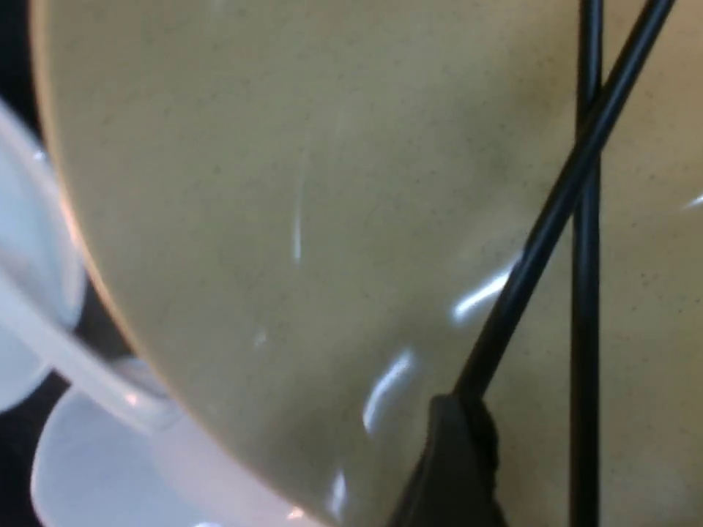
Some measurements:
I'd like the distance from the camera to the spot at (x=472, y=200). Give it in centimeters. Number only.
19
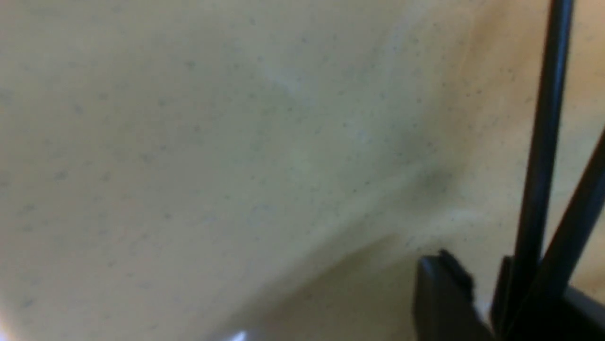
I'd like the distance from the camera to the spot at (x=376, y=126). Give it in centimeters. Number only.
12
